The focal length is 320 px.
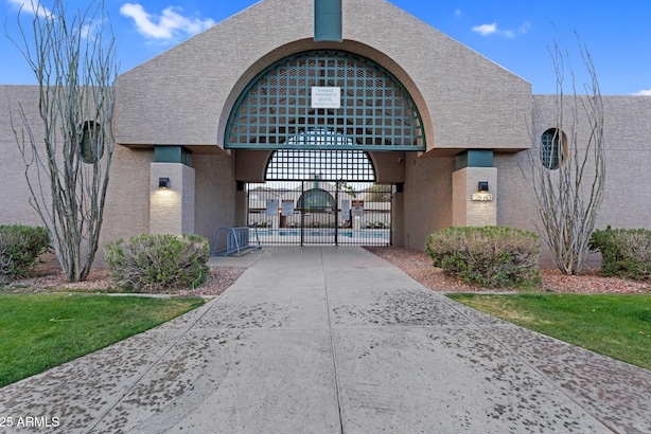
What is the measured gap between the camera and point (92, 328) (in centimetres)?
406

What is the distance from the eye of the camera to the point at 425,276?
23.8 ft

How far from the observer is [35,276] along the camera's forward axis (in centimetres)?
718

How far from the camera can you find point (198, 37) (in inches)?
321

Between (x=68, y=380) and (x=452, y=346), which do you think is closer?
(x=68, y=380)

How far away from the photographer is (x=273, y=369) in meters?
3.04

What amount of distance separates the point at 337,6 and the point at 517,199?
23.6 ft

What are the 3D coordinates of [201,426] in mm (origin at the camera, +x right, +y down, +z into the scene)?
(-881, 1491, 2261)

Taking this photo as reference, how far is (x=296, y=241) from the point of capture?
1859cm

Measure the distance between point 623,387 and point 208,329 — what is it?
4.29 meters

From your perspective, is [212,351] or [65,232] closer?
[212,351]

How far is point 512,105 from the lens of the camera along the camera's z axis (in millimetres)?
8375

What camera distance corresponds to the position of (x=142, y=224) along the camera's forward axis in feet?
28.8

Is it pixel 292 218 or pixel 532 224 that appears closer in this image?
pixel 532 224

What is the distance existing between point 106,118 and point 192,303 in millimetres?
5022

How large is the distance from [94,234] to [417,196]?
431 inches

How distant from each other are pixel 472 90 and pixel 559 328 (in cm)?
636

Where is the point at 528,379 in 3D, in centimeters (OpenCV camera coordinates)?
(185, 148, 292)

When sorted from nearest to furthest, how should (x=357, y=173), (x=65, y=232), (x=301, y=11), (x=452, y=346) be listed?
(x=452, y=346)
(x=65, y=232)
(x=301, y=11)
(x=357, y=173)

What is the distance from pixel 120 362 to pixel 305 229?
25.6m

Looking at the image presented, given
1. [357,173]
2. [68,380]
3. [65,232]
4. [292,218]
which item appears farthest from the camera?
[292,218]

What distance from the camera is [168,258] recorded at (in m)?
6.00

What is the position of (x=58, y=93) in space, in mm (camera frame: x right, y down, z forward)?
(-5510, -2552, 6516)
